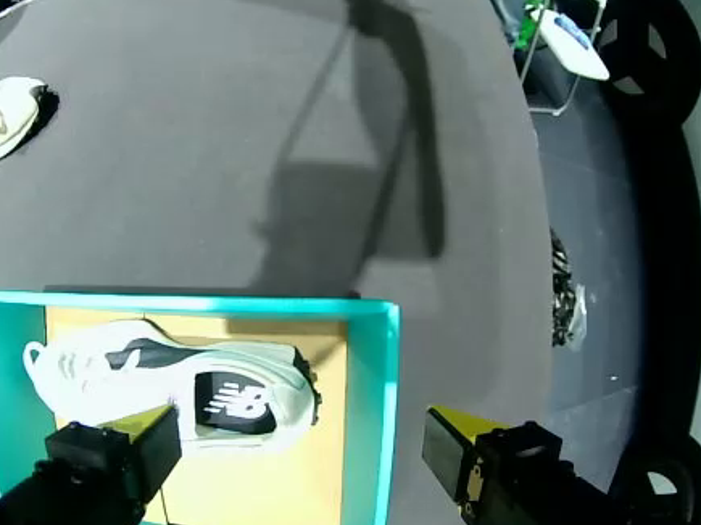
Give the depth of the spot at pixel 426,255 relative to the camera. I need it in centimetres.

37.3 centimetres

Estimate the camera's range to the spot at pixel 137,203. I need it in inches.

12.5 inches

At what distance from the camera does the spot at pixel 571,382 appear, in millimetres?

1318 millimetres

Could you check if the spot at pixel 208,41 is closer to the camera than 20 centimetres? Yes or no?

no

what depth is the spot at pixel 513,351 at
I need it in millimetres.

384 millimetres

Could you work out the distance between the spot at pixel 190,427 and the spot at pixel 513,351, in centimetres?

36.7 centimetres

